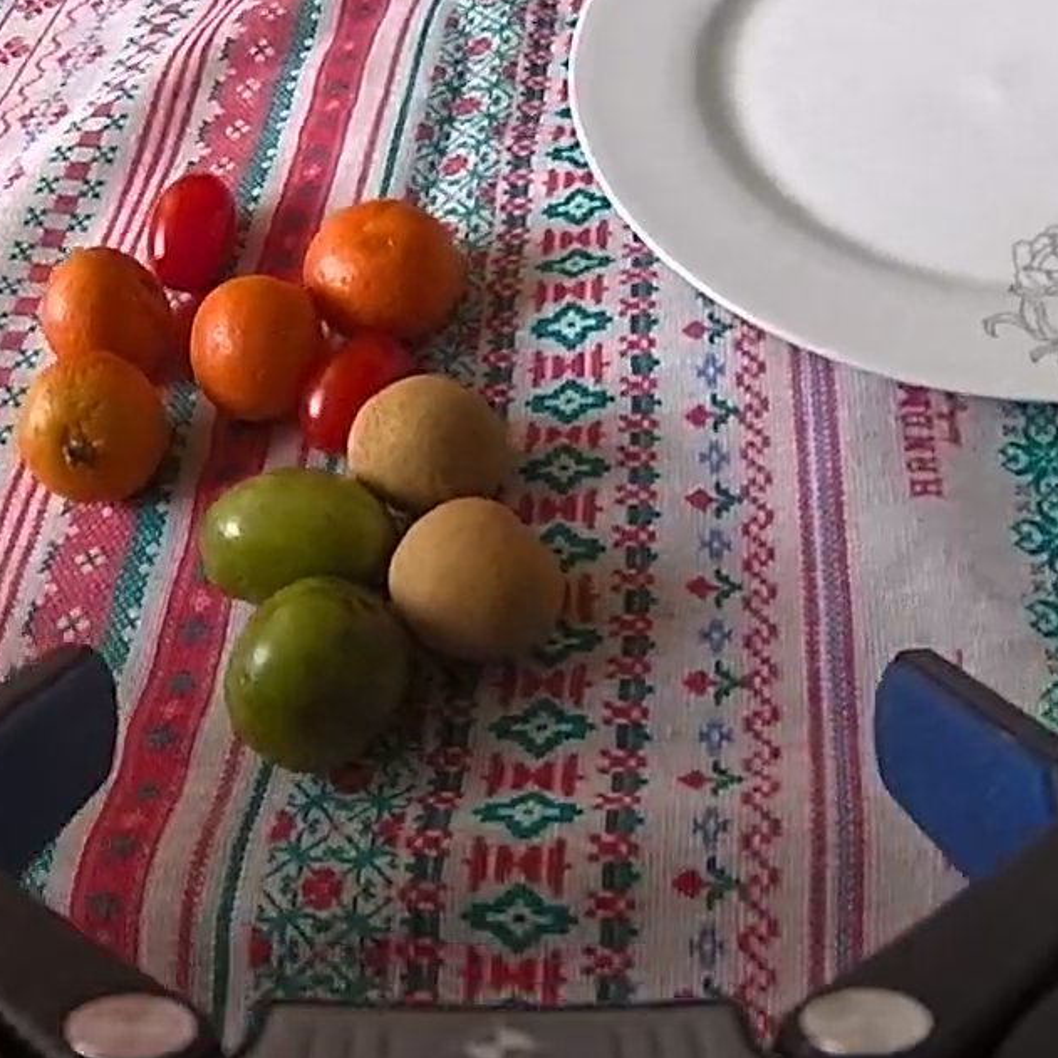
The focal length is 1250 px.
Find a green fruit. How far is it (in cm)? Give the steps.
Pixel: (322, 659)
Edges: (273, 762), (361, 587)
Span in pixels = sqrt((361 - 273)**2 + (762 - 587)**2) = 196 px
Physical span ~ 3.2 cm
Depth = focal length * physical span / span in pixels = 1250 * 3.2 / 196 = 20.4 cm
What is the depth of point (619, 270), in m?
0.265
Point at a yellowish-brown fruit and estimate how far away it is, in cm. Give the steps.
Pixel: (471, 575)
Edges: (413, 523), (535, 646)
Span in pixels = sqrt((535 - 413)**2 + (646 - 523)**2) = 173 px
Physical span ~ 2.9 cm
Depth = focal length * physical span / span in pixels = 1250 * 2.9 / 173 = 21.0 cm
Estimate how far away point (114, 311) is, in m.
0.257
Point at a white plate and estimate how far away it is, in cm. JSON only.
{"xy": [993, 121], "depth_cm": 27.2}
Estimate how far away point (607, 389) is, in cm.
25.0
